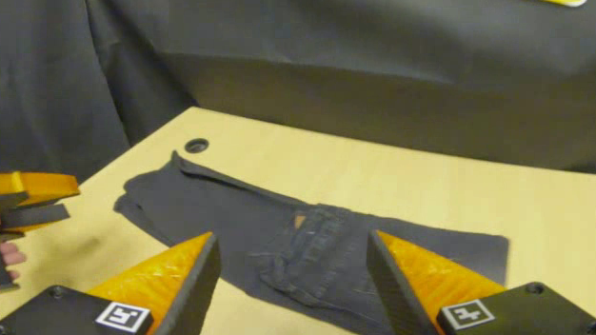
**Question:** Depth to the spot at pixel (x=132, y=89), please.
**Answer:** The camera is 762 millimetres from the spot at pixel (x=132, y=89).

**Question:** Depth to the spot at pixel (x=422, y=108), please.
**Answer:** The camera is 505 millimetres from the spot at pixel (x=422, y=108).

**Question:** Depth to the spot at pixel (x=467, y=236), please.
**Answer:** The camera is 396 millimetres from the spot at pixel (x=467, y=236).

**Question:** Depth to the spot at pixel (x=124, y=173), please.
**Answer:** The camera is 572 millimetres from the spot at pixel (x=124, y=173).

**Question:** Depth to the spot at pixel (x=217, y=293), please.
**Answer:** The camera is 371 millimetres from the spot at pixel (x=217, y=293).

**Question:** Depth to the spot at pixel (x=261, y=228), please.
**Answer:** The camera is 450 millimetres from the spot at pixel (x=261, y=228).

